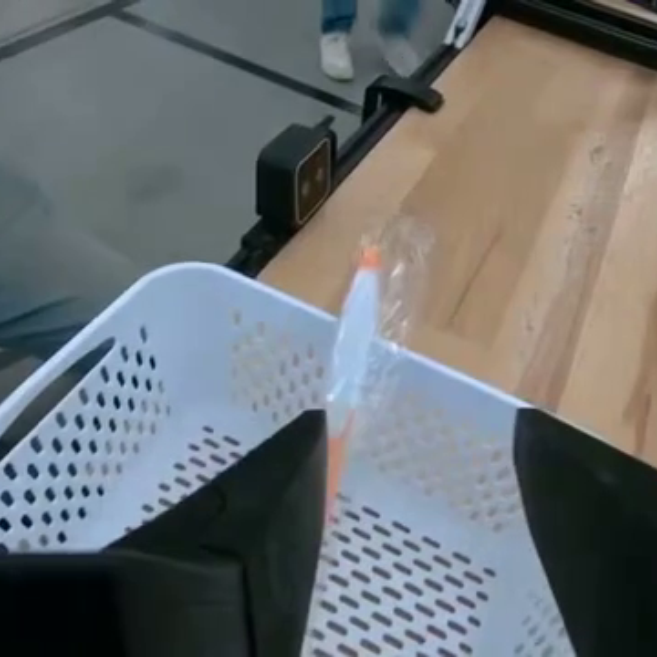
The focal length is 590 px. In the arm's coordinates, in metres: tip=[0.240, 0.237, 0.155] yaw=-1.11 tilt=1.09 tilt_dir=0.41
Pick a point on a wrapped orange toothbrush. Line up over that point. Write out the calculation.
Wrapped orange toothbrush: pixel (356, 356)
Spot straight below the gripper: (351, 652)
Gap right in the picture: about -0.006 m
Gap up in the picture: about 0.071 m
Picture right, in the arm's axes = (cos(yaw), sin(yaw)) = (cos(-1.11), sin(-1.11)) = (0.445, -0.896)
Picture up, in the arm's axes = (-sin(yaw), cos(yaw)) = (0.896, 0.445)
Move = gap right * picture right + gap up * picture up = -0.006 * (0.445, -0.896) + 0.071 * (0.896, 0.445) = (0.061, 0.037) m
Goal = tip + move = (0.240, 0.237) + (0.061, 0.037) = (0.301, 0.274) m
Length of the move = sqrt(0.061^2 + 0.037^2) = 0.071 m
Already lined up (within 0.02 m)? 0.071 >= 0.02, so no
